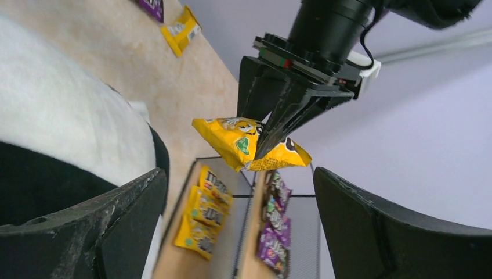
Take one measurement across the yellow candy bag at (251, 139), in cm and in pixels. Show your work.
Real size ≈ 4.6 cm
Opposite edges: (251, 119), (252, 170)
Size in pixels = √((252 − 251)² + (170 − 119)²) = 51 px
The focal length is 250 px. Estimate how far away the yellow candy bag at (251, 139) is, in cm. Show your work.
Depth = focal length × real size ÷ size in pixels = 250 × 4.6 ÷ 51 = 22.5 cm
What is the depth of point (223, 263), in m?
0.53
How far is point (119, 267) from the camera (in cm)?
9.6
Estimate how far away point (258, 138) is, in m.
0.22
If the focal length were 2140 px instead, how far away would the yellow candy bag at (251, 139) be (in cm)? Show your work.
Depth = focal length × real size ÷ size in pixels = 2140 × 4.6 ÷ 51 = 193.0 cm
